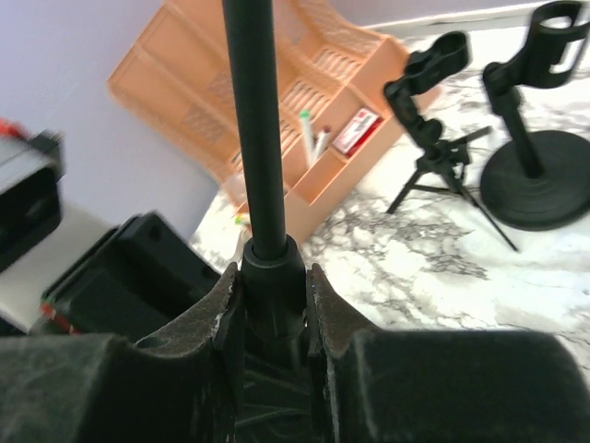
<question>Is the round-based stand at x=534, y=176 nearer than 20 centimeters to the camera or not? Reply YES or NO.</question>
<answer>NO</answer>
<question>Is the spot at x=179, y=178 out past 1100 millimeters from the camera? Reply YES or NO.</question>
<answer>NO</answer>
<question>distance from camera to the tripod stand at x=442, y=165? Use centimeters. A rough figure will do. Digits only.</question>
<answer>36</answer>
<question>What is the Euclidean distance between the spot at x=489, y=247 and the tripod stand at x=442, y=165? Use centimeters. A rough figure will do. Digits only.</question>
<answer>11</answer>
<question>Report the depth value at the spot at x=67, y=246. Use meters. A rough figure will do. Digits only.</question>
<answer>0.16</answer>
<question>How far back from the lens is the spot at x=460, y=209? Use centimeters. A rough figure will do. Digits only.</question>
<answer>42</answer>
